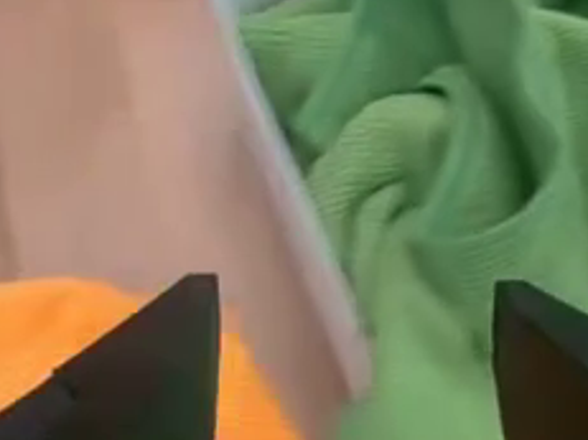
Of the surface at [319, 75] and the surface at [90, 100], the shallower in depth is the surface at [319, 75].
The surface at [319, 75] lies at a distance from the surface at [113, 286] of about 9.2 cm.
The segment joining the surface at [90, 100] and the surface at [52, 324] has a length of 9.0 cm.
Comparing the surface at [495, 420] and the surface at [52, 324], the more distant object is the surface at [52, 324].
Weighing the surface at [113, 286] against the surface at [451, 385] for camera distance, the nearer is the surface at [451, 385].
The estimated depth of the surface at [319, 6] from the camera is 23.9 cm.
